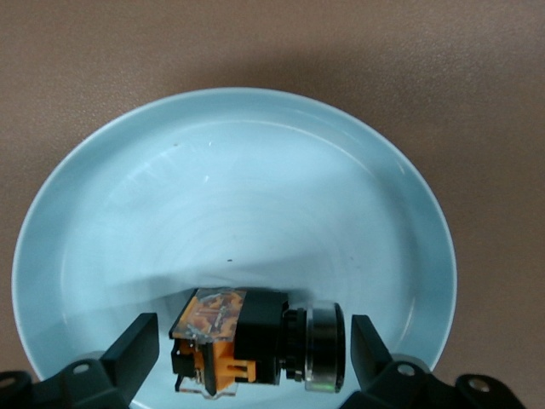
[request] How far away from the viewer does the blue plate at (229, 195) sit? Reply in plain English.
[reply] The distance from the camera to the blue plate at (229, 195) is 14.0 centimetres.
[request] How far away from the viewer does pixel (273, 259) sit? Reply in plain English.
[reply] The distance from the camera to pixel (273, 259) is 15.1 centimetres.
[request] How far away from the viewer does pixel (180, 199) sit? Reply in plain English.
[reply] The distance from the camera to pixel (180, 199) is 13.9 centimetres.
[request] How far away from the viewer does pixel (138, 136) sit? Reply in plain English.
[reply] The distance from the camera to pixel (138, 136) is 12.5 centimetres.
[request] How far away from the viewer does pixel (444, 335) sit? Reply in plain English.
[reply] The distance from the camera to pixel (444, 335) is 14.8 centimetres.
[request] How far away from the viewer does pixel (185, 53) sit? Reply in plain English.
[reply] The distance from the camera to pixel (185, 53) is 12.8 centimetres.
